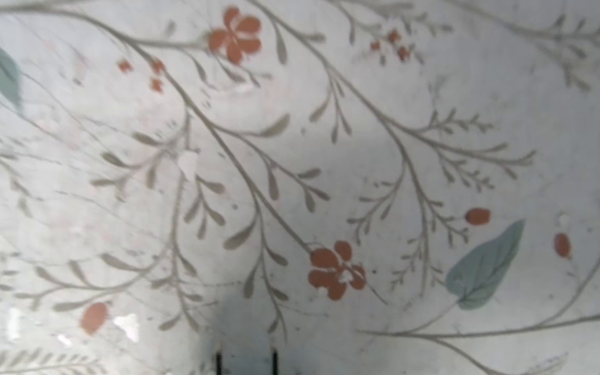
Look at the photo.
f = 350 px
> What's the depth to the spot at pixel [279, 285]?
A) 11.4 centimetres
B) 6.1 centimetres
A)
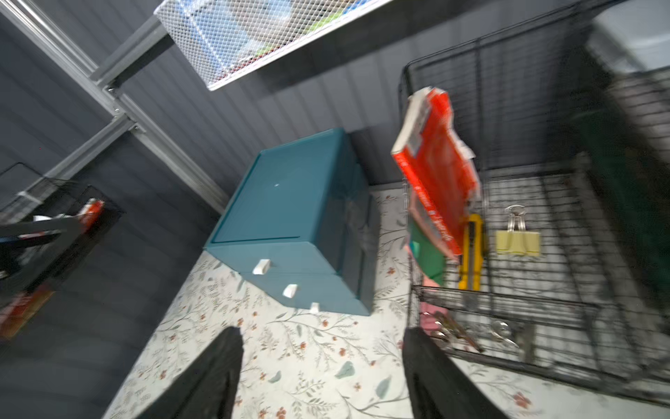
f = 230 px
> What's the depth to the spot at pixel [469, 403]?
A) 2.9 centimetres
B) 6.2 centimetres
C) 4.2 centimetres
B)
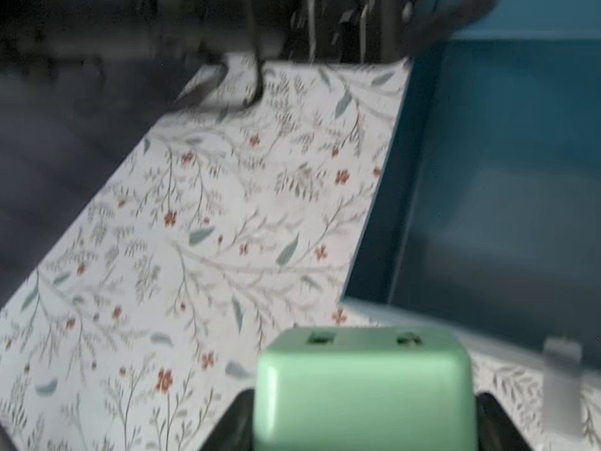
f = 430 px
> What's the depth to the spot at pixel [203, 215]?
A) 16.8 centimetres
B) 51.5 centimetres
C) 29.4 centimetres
B)
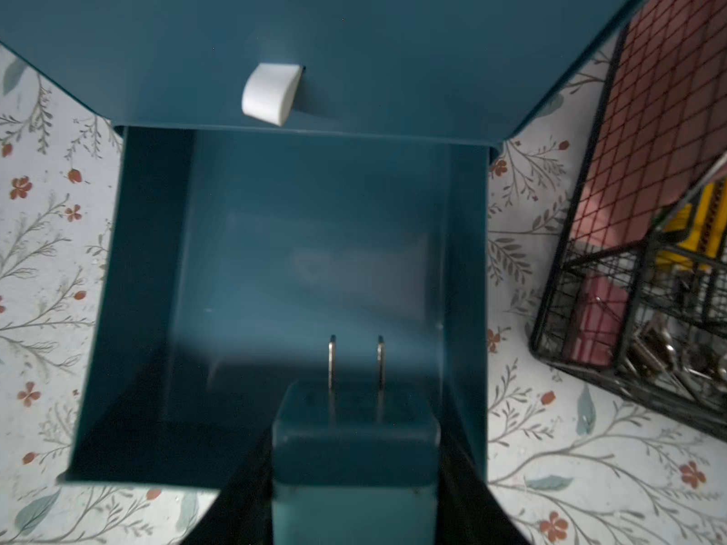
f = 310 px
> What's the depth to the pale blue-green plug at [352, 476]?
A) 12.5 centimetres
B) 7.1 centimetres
B)
